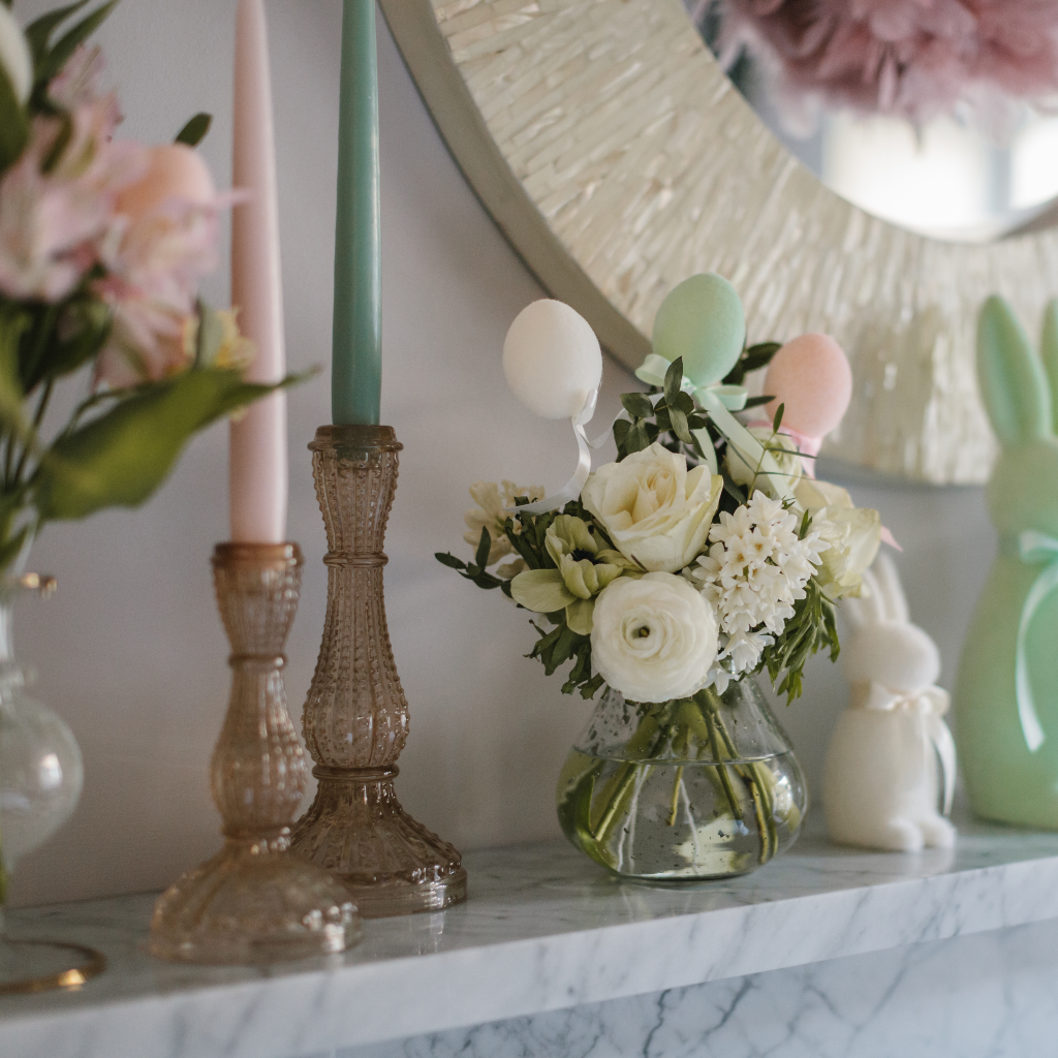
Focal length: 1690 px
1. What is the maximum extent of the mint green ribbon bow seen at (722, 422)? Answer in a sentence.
The estimated length of the mint green ribbon bow seen at (722, 422) is 84mm.
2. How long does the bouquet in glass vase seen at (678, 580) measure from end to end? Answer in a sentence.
The physical length of the bouquet in glass vase seen at (678, 580) comes to roughly 248mm.
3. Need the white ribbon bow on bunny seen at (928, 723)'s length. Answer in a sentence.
In the real world, the longest dimension of the white ribbon bow on bunny seen at (928, 723) is about 68mm.
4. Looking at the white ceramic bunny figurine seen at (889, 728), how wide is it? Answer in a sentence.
The real width of the white ceramic bunny figurine seen at (889, 728) is roughly 54mm.
